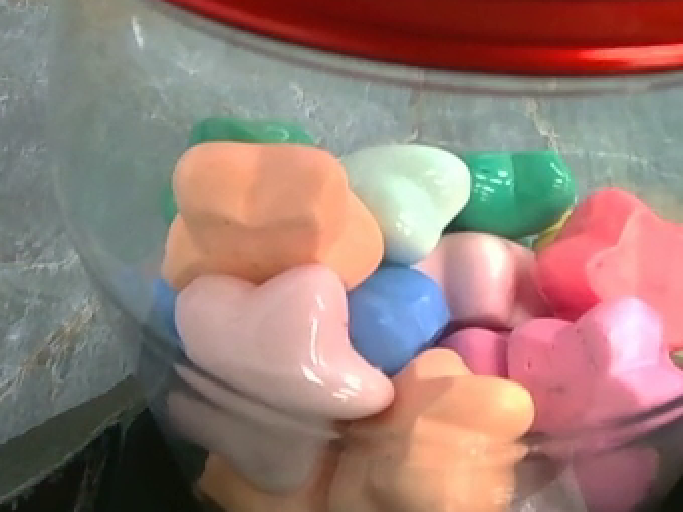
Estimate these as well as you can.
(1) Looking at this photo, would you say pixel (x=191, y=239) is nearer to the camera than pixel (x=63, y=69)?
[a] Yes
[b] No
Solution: a
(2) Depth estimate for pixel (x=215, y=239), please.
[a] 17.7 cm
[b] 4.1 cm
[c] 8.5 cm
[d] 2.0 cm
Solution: c
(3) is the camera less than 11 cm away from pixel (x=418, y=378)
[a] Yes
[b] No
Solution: a
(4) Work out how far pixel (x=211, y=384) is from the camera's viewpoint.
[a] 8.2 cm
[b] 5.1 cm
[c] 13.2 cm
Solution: a
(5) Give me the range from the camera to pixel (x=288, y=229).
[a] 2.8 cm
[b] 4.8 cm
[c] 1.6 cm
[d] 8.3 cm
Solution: d
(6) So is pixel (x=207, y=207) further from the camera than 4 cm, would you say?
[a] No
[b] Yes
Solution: b
